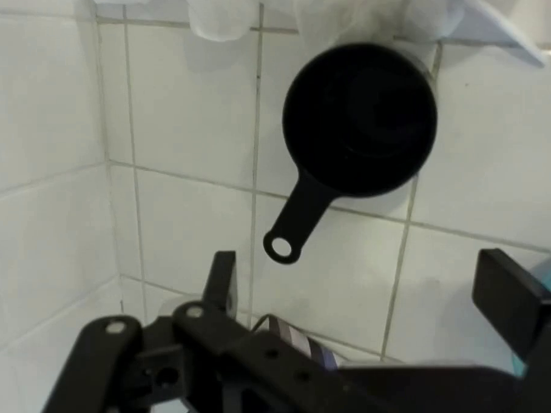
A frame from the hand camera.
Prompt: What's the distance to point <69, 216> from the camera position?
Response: 0.365 meters

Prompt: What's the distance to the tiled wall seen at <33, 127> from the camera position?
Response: 0.318 meters

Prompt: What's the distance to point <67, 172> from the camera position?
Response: 0.354 meters

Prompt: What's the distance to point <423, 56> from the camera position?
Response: 0.256 meters

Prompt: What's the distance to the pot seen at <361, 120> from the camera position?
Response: 0.268 meters

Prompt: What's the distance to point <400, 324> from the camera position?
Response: 0.319 meters

